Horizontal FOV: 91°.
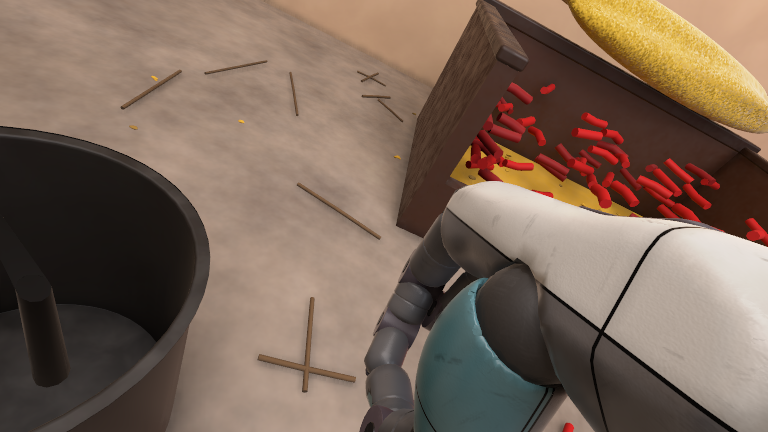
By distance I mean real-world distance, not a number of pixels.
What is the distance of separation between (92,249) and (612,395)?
1.958 ft

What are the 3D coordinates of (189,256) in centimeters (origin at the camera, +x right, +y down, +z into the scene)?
(-20.1, 4.2, 39.4)

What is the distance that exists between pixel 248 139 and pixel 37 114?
43.3 cm

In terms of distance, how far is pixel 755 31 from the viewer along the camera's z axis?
173.6 cm

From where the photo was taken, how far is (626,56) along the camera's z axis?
1.274 m

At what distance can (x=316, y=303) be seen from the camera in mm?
750

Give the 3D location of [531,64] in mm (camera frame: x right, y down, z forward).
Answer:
(560, -576, 1446)

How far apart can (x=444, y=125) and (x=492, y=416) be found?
95.9 centimetres

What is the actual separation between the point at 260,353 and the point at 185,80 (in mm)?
890

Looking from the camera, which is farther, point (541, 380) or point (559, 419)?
point (559, 419)

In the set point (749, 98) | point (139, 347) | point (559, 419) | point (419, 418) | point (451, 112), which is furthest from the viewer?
point (749, 98)

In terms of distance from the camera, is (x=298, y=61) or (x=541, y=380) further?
(x=298, y=61)

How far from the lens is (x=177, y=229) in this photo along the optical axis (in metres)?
0.413

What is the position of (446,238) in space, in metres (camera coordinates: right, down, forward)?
(0.024, 0.008, 0.143)

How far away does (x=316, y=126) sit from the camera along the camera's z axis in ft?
4.119

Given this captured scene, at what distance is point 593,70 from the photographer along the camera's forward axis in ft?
4.661

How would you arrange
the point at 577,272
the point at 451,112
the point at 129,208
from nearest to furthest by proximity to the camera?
the point at 577,272 → the point at 129,208 → the point at 451,112

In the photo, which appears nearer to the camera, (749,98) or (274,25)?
(749,98)

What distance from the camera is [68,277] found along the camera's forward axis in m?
0.522

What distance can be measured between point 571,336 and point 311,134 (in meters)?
1.195

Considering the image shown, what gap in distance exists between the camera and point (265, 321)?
67.7 centimetres

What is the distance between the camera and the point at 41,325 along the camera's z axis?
174mm

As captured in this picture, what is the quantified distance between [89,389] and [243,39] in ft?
4.563
